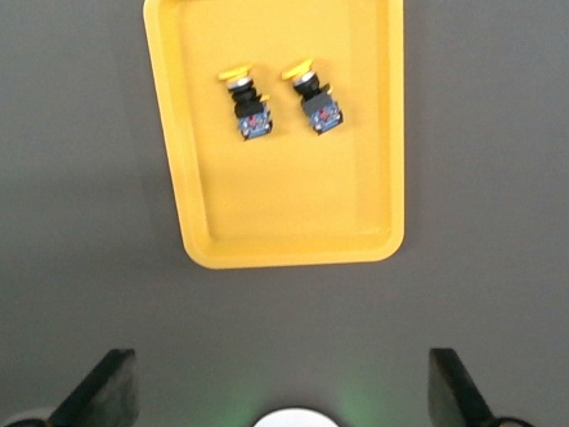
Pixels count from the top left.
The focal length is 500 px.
Tell me the distance from the viewpoint to the point at x=184, y=178.
Options: 59 centimeters | 94 centimeters
59 centimeters
How far from the camera would you say the point at x=7, y=233 is?
Options: 94 centimeters | 134 centimeters | 66 centimeters | 46 centimeters
66 centimeters
depth of the point at x=353, y=363
Options: 70 centimeters | 47 centimeters | 158 centimeters | 105 centimeters
70 centimeters
Estimate the distance between the camera and the point at x=58, y=335.
Options: 47 centimeters | 72 centimeters
72 centimeters
Depth estimate for the point at x=485, y=272, please.
Options: 111 centimeters | 36 centimeters | 63 centimeters
63 centimeters
What distance separates the point at x=99, y=351 from the camera?
Options: 118 centimeters | 191 centimeters | 73 centimeters | 45 centimeters
73 centimeters
